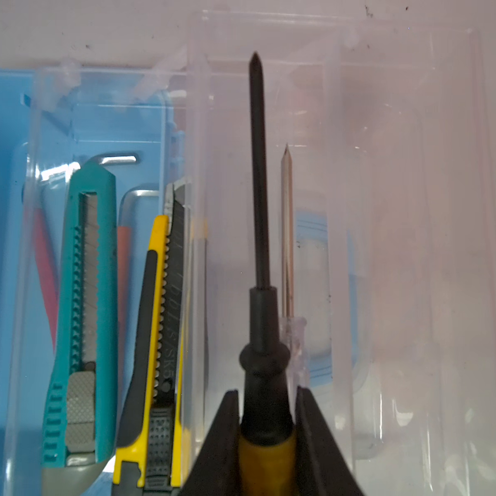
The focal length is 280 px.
Q: Suppose the teal knife at [85, 275] is to be moved into the black-and-yellow screwdriver at [258, 180]'s column of the photo. Is the needed shift toward the right?
(A) yes
(B) no
A: (A) yes
Q: If the black-and-yellow screwdriver at [258, 180] is pushed straight away from the yellow knife at [158, 301], which way does the black-and-yellow screwdriver at [258, 180] slide in the image, left or right?
(A) left
(B) right
A: (B) right
Q: With view-space z negative in front of the camera, would the black-and-yellow screwdriver at [258, 180] or the yellow knife at [158, 301] have a z of smaller magnitude? Choose the black-and-yellow screwdriver at [258, 180] or the yellow knife at [158, 301].
(A) the yellow knife
(B) the black-and-yellow screwdriver
A: (B) the black-and-yellow screwdriver
Q: Which half of the frame is the worse place to drop a tool that must not touch the teal knife at [85, 275], right or left?
(A) left
(B) right
A: (A) left
Q: Using a depth slice that isolates whichever of the black-and-yellow screwdriver at [258, 180] and the teal knife at [85, 275] is nearer, would the slice contain the teal knife at [85, 275]?
(A) no
(B) yes
A: (A) no
